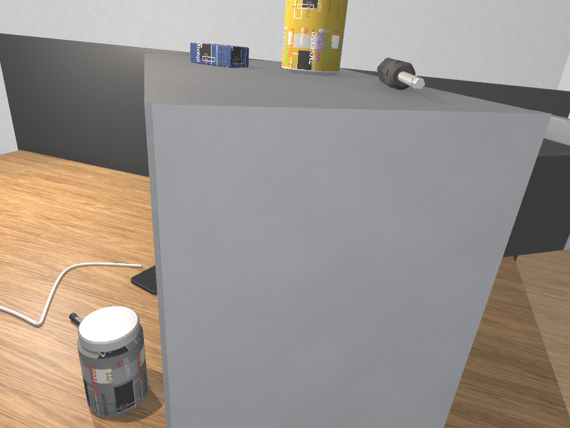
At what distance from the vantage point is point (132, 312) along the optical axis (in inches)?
19.17

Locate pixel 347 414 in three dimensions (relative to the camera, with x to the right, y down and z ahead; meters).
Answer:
(0.055, 0.176, 0.347)

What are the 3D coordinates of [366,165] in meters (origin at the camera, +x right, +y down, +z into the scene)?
(0.051, -0.031, 0.247)

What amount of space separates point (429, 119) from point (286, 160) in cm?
9.5

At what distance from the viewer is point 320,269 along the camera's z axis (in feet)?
0.887

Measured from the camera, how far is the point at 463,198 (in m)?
0.284

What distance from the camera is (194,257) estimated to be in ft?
0.777

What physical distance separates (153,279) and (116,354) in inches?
11.95

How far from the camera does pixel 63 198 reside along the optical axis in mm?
1067

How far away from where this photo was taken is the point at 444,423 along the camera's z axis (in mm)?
403

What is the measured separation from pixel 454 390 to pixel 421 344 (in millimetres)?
89

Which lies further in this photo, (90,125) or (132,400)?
(90,125)

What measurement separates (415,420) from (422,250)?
198 millimetres

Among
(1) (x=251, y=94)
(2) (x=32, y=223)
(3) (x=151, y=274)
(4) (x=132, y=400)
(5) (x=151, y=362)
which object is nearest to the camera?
(1) (x=251, y=94)

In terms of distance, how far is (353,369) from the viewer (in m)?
0.324

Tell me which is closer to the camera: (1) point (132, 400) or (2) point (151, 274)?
(1) point (132, 400)

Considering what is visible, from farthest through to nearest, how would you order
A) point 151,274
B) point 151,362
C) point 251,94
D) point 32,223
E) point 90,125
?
1. point 90,125
2. point 32,223
3. point 151,274
4. point 151,362
5. point 251,94

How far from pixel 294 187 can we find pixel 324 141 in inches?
1.27

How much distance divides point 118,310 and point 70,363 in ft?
0.493

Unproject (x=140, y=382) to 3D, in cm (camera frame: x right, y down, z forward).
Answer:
(-17.9, 21.0, 49.2)

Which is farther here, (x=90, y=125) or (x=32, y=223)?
(x=90, y=125)

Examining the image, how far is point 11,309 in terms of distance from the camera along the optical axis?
2.110 feet

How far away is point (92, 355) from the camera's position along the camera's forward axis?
444 mm
